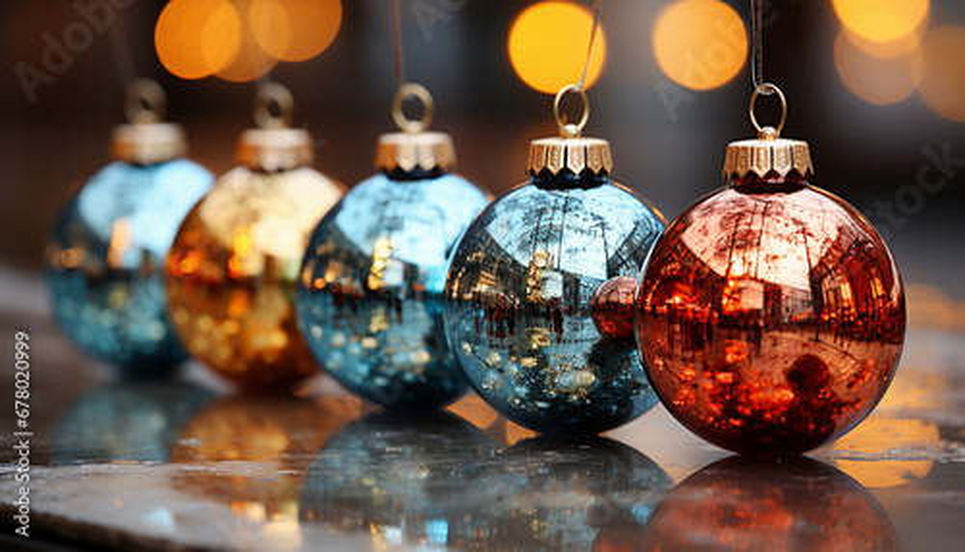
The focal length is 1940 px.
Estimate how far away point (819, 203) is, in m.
0.512
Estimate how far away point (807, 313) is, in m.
0.499
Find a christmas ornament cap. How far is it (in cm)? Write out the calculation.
Pixel: (767, 149)
Edge pixels: (724, 166), (805, 141)
Apparent size = sqrt((805 - 724)**2 + (166 - 141)**2) = 85 px
True size ~ 2.3 cm
Distance = focal length * true size / apparent size = 1940 * 2.3 / 85 = 52.5 cm
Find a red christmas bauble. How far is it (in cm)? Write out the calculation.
Pixel: (771, 311)
Edge pixels: (771, 138), (771, 454)
Apparent size = 454 - 138 = 316 px
True size ~ 8.3 cm
Distance = focal length * true size / apparent size = 1940 * 8.3 / 316 = 51.0 cm
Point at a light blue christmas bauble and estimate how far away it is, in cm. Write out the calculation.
Pixel: (386, 286)
Edge pixels: (375, 402), (404, 136)
Apparent size = sqrt((404 - 375)**2 + (402 - 136)**2) = 268 px
True size ~ 8.0 cm
Distance = focal length * true size / apparent size = 1940 * 8.0 / 268 = 57.9 cm
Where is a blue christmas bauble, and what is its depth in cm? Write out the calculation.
Pixel: (552, 294)
Edge pixels: (541, 429), (564, 139)
Apparent size = sqrt((564 - 541)**2 + (429 - 139)**2) = 291 px
True size ~ 8.1 cm
Distance = focal length * true size / apparent size = 1940 * 8.1 / 291 = 54.0 cm
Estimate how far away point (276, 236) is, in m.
0.621
